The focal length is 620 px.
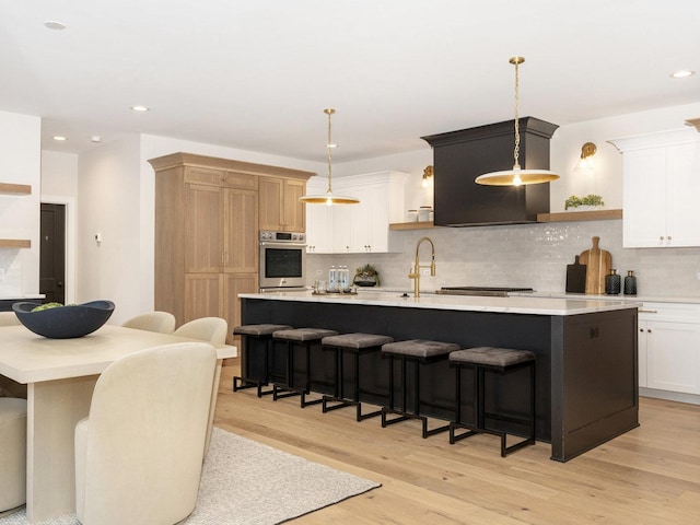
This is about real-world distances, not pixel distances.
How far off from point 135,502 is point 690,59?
455cm

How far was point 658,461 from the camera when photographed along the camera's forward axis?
361cm

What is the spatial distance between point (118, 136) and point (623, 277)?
5.59 m

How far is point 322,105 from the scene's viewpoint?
5727mm

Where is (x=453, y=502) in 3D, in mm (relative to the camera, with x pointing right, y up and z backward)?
(491, -1140, -2961)

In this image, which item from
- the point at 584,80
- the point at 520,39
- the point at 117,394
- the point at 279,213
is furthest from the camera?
the point at 279,213

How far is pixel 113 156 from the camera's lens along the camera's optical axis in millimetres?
7383

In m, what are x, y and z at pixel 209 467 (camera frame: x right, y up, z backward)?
(-0.77, -1.13, -3.42)

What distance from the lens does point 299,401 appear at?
16.9 feet

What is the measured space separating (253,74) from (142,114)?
1.75m

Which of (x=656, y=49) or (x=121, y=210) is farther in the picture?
(x=121, y=210)

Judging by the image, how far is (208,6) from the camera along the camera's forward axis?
11.8ft

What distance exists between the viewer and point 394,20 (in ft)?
12.5

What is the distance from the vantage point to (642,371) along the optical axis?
5.38 m

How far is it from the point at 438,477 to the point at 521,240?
13.3 ft

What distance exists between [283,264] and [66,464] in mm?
5164

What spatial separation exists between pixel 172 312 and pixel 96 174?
2204mm

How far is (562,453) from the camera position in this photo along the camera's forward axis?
3.57m

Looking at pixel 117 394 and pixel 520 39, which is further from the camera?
pixel 520 39

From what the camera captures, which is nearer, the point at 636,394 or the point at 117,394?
the point at 117,394

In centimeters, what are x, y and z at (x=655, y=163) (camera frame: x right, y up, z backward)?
(270, 87, -550)

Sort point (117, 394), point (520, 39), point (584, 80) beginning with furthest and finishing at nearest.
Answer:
point (584, 80) > point (520, 39) > point (117, 394)

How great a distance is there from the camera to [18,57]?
443 centimetres
